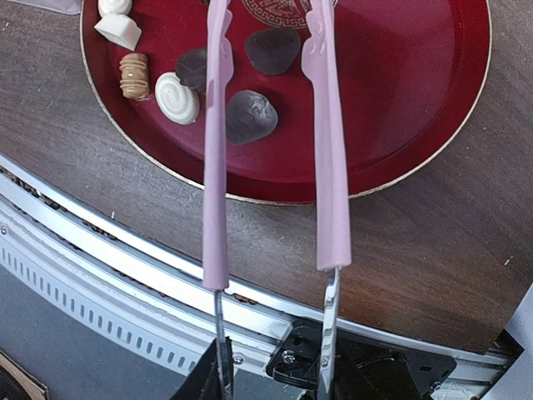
Could a small leftward step, from the camera's view, help line the gripper up with the white spiral round at <178, 102>?
yes
Is a leftward sweep from the image centre the one that risks meeting the white spiral round at <178, 102>?
yes
